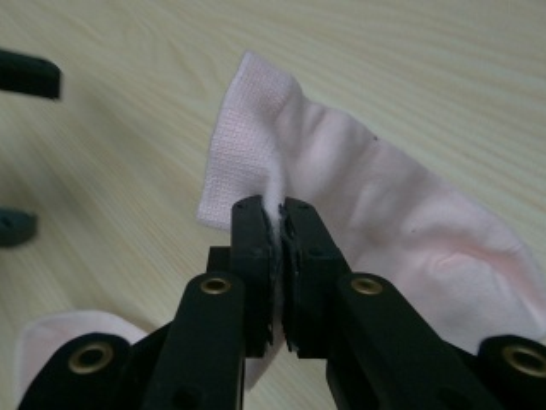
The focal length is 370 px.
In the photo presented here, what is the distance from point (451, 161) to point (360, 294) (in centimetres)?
16.5

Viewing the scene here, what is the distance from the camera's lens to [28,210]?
0.241m

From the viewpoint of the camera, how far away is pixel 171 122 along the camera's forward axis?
0.825 feet

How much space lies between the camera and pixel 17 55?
186 mm

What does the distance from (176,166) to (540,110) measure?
0.209 metres

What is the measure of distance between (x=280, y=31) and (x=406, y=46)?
0.087 meters

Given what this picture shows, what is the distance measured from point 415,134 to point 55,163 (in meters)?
0.241

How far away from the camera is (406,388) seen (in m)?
0.049

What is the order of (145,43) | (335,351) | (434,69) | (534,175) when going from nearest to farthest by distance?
(335,351) → (534,175) → (434,69) → (145,43)

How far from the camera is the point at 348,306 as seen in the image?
6.7 centimetres

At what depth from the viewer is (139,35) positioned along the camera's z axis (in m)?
0.295

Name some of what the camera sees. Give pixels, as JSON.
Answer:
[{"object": "pale pink sock", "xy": [355, 214]}]

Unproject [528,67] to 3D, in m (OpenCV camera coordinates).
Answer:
(0.145, -0.079, 0.225)

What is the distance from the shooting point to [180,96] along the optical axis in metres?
0.260

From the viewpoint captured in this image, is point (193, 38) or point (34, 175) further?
point (193, 38)

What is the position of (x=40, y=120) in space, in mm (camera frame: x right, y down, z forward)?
(-184, -67, 276)

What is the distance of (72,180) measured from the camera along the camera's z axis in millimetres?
245

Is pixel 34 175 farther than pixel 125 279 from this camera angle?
Yes
